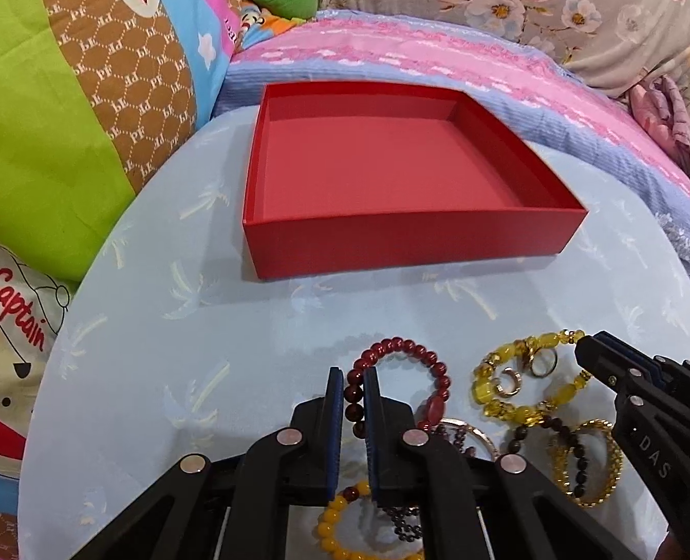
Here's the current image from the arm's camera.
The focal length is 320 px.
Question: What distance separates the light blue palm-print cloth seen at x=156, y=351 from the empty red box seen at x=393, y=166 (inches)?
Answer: The 3D distance between the light blue palm-print cloth seen at x=156, y=351 and the empty red box seen at x=393, y=166 comes to 9.7 inches.

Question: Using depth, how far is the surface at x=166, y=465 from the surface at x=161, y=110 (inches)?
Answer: The segment joining the surface at x=166, y=465 and the surface at x=161, y=110 has a length of 12.5 inches.

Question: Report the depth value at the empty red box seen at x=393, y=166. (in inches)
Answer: The distance between the lens and the empty red box seen at x=393, y=166 is 11.0 inches.

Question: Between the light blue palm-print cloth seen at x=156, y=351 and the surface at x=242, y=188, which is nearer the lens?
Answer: Comparing the surface at x=242, y=188 and the light blue palm-print cloth seen at x=156, y=351, the smaller distance from the camera belongs to the light blue palm-print cloth seen at x=156, y=351.

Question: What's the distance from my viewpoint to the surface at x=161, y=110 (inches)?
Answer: Relative to the camera, the surface at x=161, y=110 sits at a depth of 9.9 inches.

